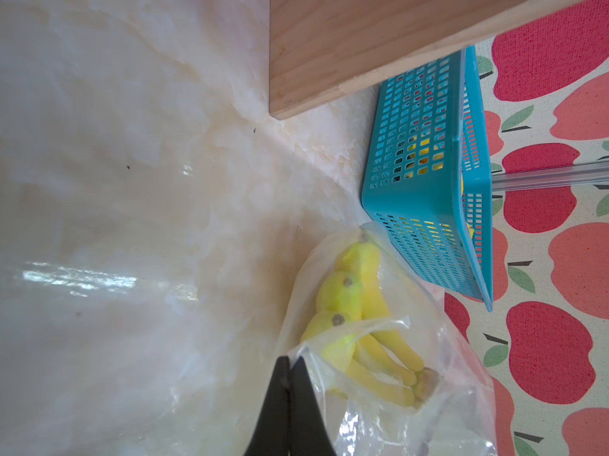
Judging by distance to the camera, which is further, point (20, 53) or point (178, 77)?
point (178, 77)

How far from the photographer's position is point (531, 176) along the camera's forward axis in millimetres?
668

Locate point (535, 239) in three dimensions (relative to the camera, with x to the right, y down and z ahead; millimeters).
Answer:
(555, 27, 650)

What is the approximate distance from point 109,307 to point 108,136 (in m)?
0.07

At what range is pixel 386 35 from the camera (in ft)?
0.45

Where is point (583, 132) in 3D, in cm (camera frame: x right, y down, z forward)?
(54.6, -17.6, 53.2)

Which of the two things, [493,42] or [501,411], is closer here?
[493,42]

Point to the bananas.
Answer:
[361, 315]

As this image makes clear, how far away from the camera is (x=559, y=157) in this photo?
23.95 inches

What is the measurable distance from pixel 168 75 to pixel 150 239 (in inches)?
3.28

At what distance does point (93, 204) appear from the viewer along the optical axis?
10.5 cm

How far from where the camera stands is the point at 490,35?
0.12 metres

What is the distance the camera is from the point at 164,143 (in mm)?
130

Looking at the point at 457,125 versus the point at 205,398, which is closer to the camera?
the point at 205,398

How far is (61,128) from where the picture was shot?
0.10 m

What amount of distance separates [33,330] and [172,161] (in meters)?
0.09

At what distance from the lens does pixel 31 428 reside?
0.09m

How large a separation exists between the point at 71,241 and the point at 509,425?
2.727ft
